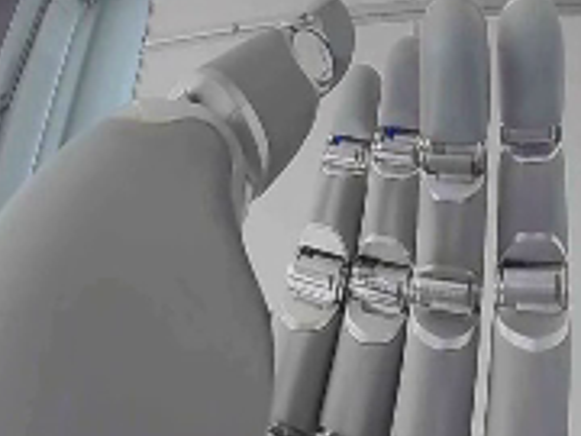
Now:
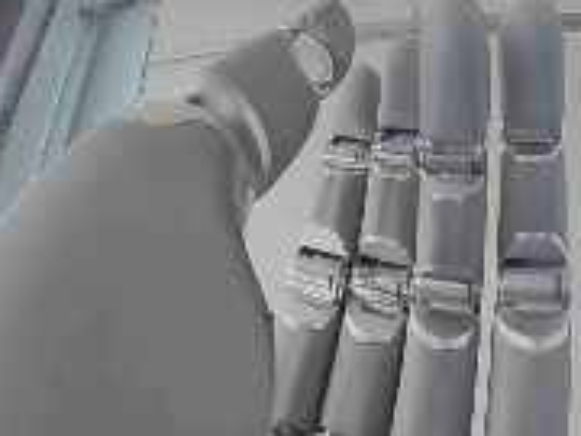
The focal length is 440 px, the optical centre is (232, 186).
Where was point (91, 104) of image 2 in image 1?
[90, 86]
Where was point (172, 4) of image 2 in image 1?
out of view
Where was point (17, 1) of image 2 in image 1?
out of view
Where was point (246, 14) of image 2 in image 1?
out of view
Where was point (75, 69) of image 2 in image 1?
[74, 53]
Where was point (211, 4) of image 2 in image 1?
out of view
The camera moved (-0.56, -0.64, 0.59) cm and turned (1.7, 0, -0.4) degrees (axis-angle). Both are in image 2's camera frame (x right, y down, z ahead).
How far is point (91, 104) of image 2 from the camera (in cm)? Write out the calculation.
Same point in image 1: (90, 86)
Lens distortion: too large to triangulate
Depth ≈ 193.0 cm
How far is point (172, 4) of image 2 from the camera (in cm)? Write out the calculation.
Same point in image 1: out of view, so can't triangulate
Depth ≈ 155.3 cm
